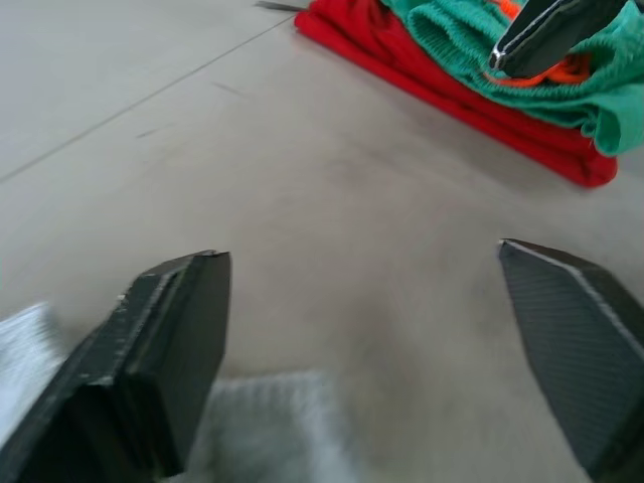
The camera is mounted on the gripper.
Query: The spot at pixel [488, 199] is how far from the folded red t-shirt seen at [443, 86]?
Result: 9.6 cm
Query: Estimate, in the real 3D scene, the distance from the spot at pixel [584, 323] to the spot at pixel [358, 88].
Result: 20.3 cm
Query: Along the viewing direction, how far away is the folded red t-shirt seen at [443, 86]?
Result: 25.4 cm
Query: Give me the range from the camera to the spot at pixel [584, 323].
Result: 6.7 cm
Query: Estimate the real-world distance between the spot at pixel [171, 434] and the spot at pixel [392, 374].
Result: 8.2 cm
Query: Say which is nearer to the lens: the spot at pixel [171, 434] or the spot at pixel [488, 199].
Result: the spot at pixel [171, 434]
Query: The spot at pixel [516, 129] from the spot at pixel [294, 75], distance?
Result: 13.7 cm
